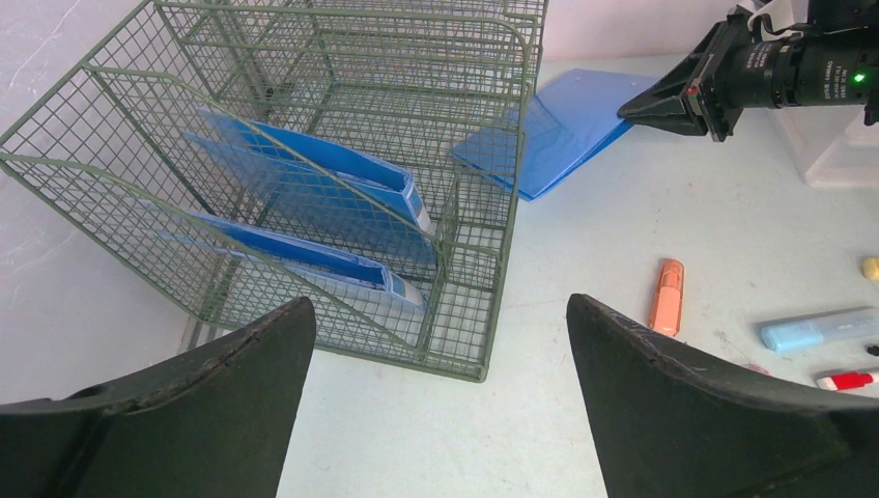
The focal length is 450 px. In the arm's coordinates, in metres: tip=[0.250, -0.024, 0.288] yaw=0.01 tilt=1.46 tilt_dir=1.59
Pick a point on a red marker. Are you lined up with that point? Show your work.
Red marker: at (847, 381)
Where the gripper would land, going straight down: (470, 450)
Offset right in the image ≈ 0.326 m
Offset up in the image ≈ 0.045 m
Image right, in the arm's axes = (cos(yaw), sin(yaw)) = (cos(0.01), sin(0.01)) = (1.000, 0.010)
Image up, in the arm's axes = (-sin(yaw), cos(yaw)) = (-0.010, 1.000)
Move = offset right × image right + offset up × image up = 0.326 × (1.000, 0.010) + 0.045 × (-0.010, 1.000) = (0.326, 0.048) m
Goal = tip + move = (0.250, -0.024) + (0.326, 0.048) = (0.576, 0.024) m
Distance to move = √(0.326² + 0.048²) = 0.330 m
Lined up (within 0.02 m)? 0.330 ≥ 0.02, so no
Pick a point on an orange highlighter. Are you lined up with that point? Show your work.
Orange highlighter: at (667, 310)
Where the gripper would land, going straight down: (470, 450)
Offset right in the image ≈ 0.193 m
Offset up in the image ≈ 0.116 m
Image right, in the arm's axes = (cos(yaw), sin(yaw)) = (cos(0.01), sin(0.01)) = (1.000, 0.010)
Image up, in the arm's axes = (-sin(yaw), cos(yaw)) = (-0.010, 1.000)
Move = offset right × image right + offset up × image up = 0.193 × (1.000, 0.010) + 0.116 × (-0.010, 1.000) = (0.192, 0.118) m
Goal = tip + move = (0.250, -0.024) + (0.192, 0.118) = (0.442, 0.094) m
Distance to move = √(0.192² + 0.118²) = 0.225 m
Lined up (within 0.02 m)? 0.225 ≥ 0.02, so no
